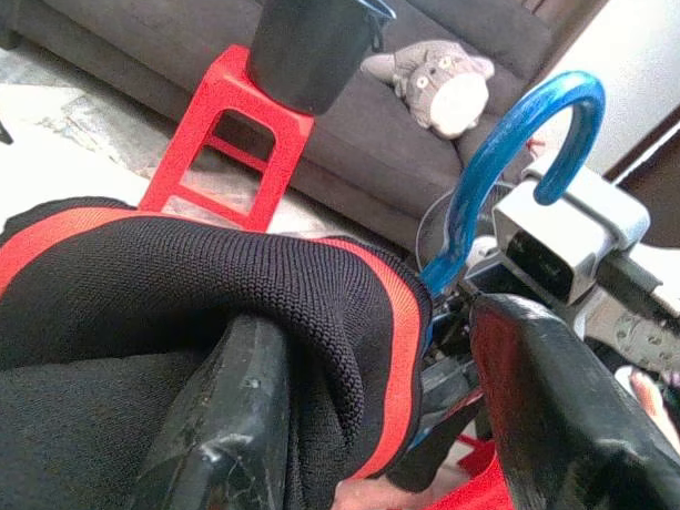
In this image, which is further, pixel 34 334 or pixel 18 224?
pixel 18 224

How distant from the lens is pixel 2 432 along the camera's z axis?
0.076m

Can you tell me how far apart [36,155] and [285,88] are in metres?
0.599

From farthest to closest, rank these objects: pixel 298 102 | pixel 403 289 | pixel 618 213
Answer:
1. pixel 298 102
2. pixel 618 213
3. pixel 403 289

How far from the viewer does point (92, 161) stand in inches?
43.65

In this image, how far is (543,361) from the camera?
67 millimetres

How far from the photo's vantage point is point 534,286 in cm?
20.1

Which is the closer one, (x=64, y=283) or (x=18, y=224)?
(x=64, y=283)

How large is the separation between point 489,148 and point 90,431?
10.6 cm

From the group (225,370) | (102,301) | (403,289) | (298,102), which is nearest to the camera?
(225,370)

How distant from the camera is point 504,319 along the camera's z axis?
8.4cm

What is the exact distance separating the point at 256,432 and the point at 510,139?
90 millimetres

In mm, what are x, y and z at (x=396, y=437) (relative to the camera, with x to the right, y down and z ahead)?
(16, 51, 124)

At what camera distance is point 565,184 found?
144 millimetres

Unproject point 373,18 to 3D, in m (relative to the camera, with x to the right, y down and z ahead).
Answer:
(0.064, -0.456, 0.860)

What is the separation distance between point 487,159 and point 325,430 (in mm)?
77

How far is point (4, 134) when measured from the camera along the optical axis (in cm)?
101.1

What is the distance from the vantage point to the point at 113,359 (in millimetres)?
93

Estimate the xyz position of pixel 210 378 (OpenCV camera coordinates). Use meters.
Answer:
(-0.019, 0.018, 0.067)

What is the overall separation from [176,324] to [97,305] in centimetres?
1.7

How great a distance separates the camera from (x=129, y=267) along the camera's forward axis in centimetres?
8.9

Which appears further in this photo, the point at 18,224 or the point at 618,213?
the point at 618,213
